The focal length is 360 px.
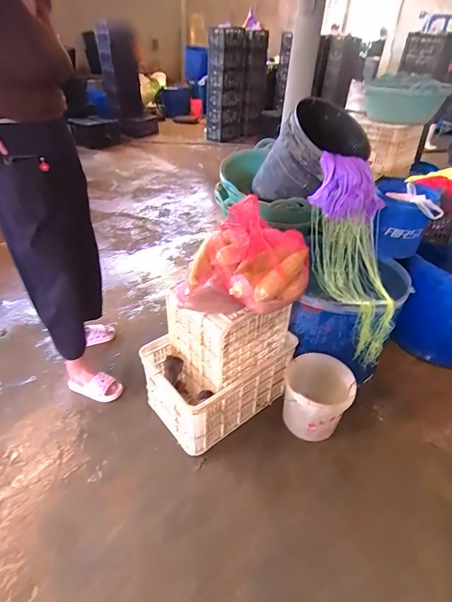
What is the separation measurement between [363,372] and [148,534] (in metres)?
0.993

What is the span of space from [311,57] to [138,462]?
7.942 feet

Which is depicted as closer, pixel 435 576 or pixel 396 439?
pixel 435 576

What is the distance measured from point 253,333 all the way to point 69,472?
799 mm

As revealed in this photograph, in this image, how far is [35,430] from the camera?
134.4 cm

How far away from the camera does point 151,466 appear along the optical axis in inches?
49.45

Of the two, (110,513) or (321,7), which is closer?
(110,513)

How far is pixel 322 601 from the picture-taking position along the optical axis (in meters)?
0.982

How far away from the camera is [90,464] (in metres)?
1.256

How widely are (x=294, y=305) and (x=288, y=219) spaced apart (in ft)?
1.223

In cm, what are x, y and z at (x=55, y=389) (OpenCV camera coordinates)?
(-72.0, 37.3, 150.7)

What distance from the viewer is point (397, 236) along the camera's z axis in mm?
1513

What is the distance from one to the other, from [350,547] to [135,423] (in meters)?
0.839

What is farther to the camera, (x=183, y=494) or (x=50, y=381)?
(x=50, y=381)

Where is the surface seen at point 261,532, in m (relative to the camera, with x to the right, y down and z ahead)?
(0.107, 0.707, 1.089)

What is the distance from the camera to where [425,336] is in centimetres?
171.9

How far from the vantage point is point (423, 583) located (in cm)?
103.0

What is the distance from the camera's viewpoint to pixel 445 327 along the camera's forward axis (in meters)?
1.655

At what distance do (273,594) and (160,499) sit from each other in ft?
1.385

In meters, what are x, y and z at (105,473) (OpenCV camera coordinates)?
(-0.416, 0.598, 1.233)

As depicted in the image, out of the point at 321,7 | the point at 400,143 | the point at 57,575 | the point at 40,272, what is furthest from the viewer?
the point at 400,143

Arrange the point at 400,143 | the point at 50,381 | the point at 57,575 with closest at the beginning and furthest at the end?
the point at 57,575
the point at 50,381
the point at 400,143

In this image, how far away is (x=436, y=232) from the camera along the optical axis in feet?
5.523
